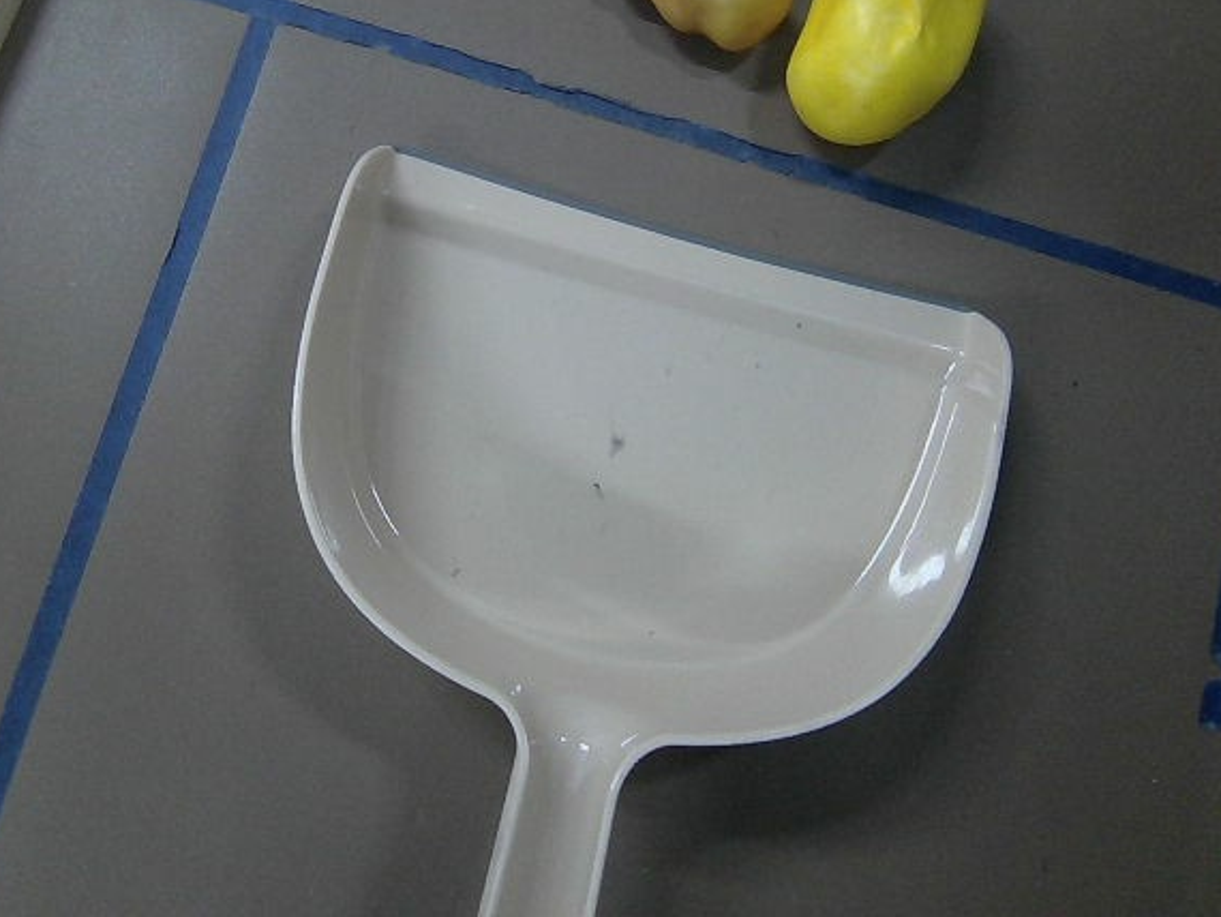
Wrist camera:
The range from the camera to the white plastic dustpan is 35cm.
